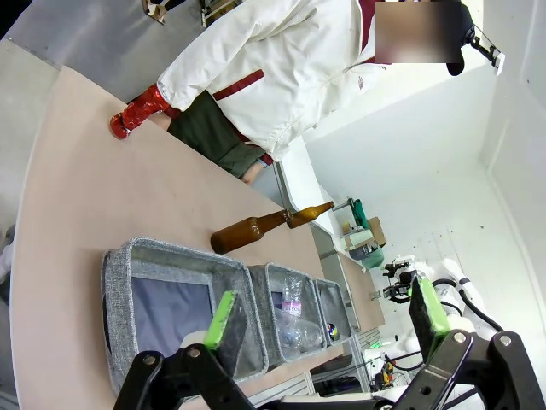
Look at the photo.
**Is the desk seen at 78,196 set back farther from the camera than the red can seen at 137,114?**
no

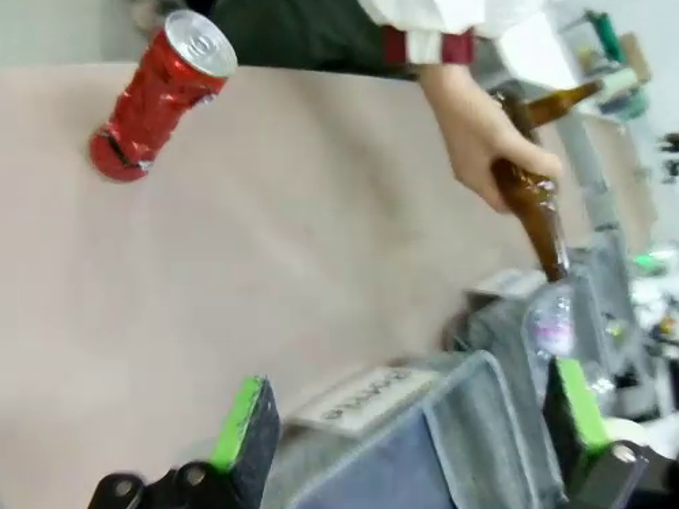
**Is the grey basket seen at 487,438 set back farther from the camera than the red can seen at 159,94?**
yes

